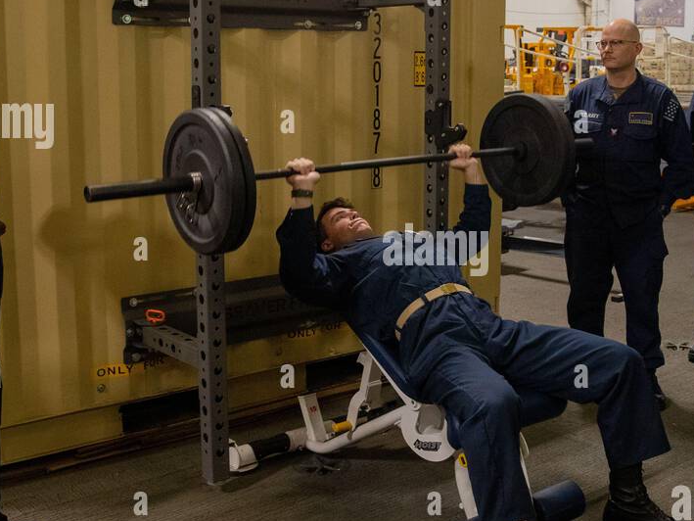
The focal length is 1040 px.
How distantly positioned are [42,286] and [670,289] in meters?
4.24

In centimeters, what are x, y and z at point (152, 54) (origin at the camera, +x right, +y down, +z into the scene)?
(-66, -70, 366)

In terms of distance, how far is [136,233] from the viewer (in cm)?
370

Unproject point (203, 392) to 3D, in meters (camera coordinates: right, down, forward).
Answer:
(-0.43, 0.40, 3.18)

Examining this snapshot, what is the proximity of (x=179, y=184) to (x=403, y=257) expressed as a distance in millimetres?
750

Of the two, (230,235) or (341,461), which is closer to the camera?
(230,235)

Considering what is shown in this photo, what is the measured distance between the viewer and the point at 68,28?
3.48 m

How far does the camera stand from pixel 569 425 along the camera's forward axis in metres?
4.06

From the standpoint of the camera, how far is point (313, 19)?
397 cm

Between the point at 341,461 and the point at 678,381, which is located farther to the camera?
the point at 678,381

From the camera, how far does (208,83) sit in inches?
122

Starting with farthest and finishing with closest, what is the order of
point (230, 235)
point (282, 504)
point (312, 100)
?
1. point (312, 100)
2. point (282, 504)
3. point (230, 235)

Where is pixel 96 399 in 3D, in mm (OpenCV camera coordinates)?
(-863, 481, 3688)

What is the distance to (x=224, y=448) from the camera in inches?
125

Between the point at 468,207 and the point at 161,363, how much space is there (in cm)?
124

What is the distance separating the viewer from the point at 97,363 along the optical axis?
3.67m

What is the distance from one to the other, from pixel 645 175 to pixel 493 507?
1.90 metres

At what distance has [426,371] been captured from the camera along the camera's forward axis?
2955 millimetres

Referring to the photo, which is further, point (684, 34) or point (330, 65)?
point (684, 34)

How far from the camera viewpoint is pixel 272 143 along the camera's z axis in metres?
3.94

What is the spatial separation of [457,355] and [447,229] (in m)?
1.06

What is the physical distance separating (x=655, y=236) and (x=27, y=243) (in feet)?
7.62

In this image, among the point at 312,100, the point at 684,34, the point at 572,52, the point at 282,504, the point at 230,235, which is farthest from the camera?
the point at 684,34
